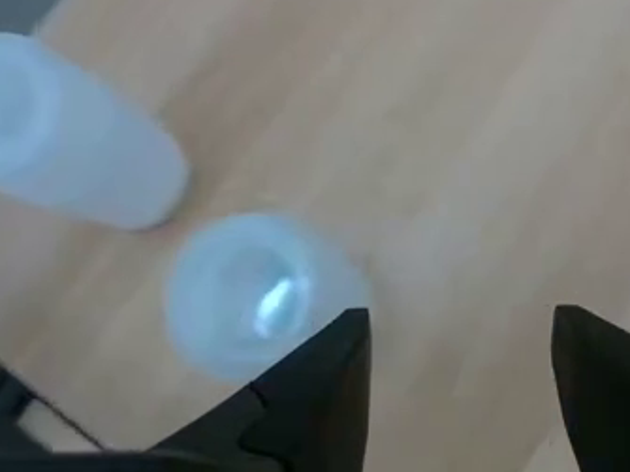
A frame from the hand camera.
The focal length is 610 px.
How far ahead of the fingertips is the white bottle @ column 29, row 130, measured along the gripper's pointing direction in m? Digits only.
=> 0.022
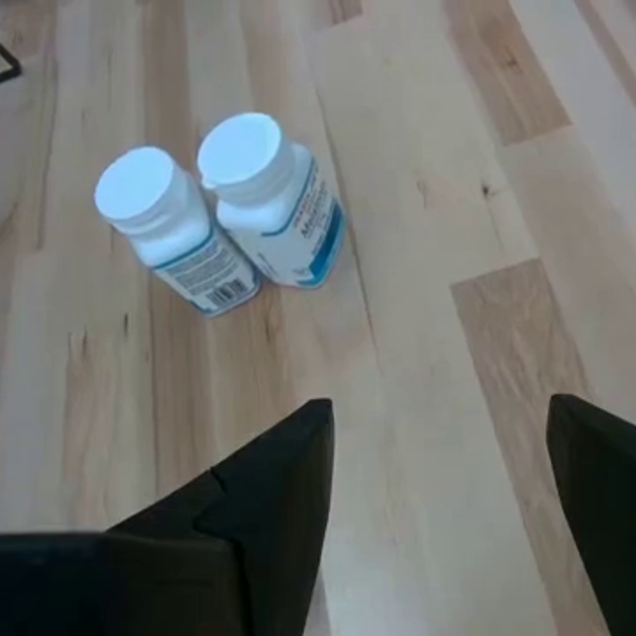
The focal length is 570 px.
How far ahead of the fingertips is the white bottle @ column 147, row 196, measured along the gripper's pointing direction in m? Digits only.
=> 0.151
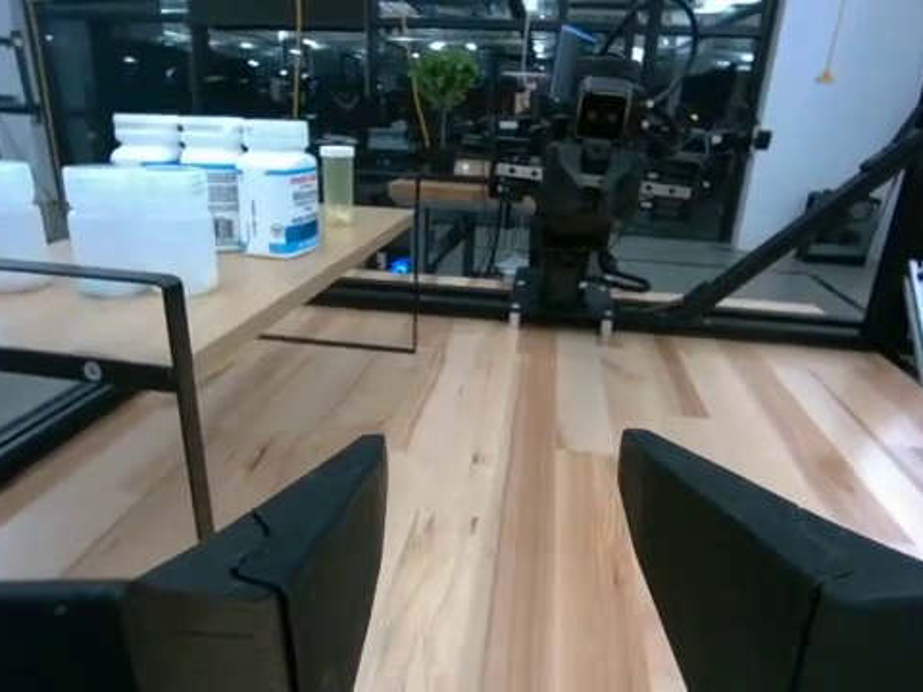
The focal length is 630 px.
How far ahead of the fingertips is the white cap @ column 277, row 135, measured along the gripper's pointing direction in m? Digits only.
=> 0.312
